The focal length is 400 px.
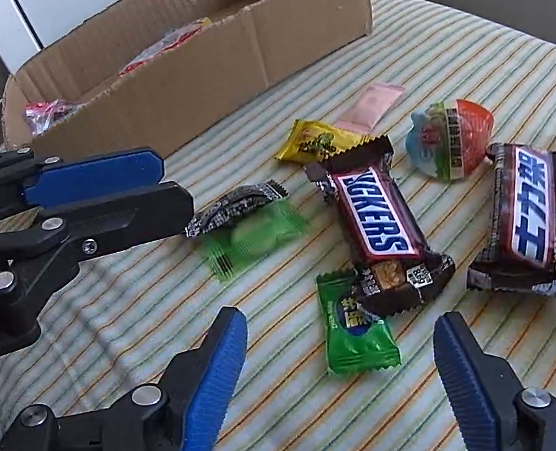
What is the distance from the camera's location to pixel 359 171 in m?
0.173

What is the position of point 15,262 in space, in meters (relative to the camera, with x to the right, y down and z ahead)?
(-0.074, 0.011, 0.095)

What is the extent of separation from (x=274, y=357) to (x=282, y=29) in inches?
7.21

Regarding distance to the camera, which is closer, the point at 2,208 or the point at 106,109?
the point at 2,208

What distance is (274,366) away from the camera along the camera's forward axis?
0.471ft

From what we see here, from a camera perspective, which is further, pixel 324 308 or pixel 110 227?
pixel 324 308

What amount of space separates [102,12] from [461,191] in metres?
0.320

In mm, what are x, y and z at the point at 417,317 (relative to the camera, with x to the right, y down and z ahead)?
(52, 35, 142)

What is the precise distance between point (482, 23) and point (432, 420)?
275 mm

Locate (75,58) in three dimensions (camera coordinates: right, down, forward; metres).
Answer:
(-0.183, -0.142, 0.299)

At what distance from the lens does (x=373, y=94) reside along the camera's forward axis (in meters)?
0.214

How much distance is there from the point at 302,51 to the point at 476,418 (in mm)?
232

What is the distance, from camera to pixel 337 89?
23.4 centimetres

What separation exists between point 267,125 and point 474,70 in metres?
0.133

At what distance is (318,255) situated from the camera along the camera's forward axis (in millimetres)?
170

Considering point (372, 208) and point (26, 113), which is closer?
point (372, 208)

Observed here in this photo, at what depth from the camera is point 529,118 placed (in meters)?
0.181

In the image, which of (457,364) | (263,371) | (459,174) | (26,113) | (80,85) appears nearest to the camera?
(457,364)

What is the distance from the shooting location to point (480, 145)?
170 mm

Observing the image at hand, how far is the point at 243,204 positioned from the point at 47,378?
0.133 m

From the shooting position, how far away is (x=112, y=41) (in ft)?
1.019

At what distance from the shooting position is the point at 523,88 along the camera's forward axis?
0.196 meters

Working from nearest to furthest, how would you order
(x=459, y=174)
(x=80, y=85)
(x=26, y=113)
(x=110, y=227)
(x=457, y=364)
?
(x=457, y=364) → (x=110, y=227) → (x=459, y=174) → (x=26, y=113) → (x=80, y=85)
